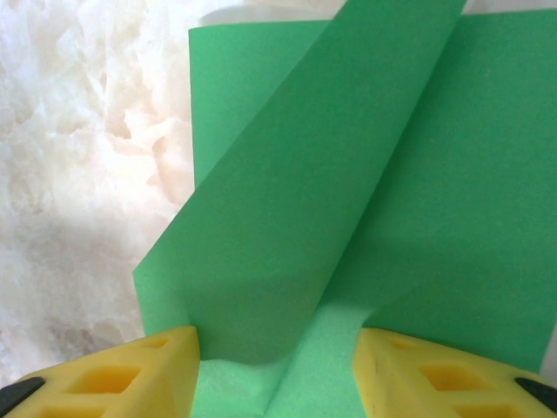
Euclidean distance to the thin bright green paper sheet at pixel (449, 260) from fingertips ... 4.8 centimetres
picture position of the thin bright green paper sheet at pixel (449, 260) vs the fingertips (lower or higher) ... higher
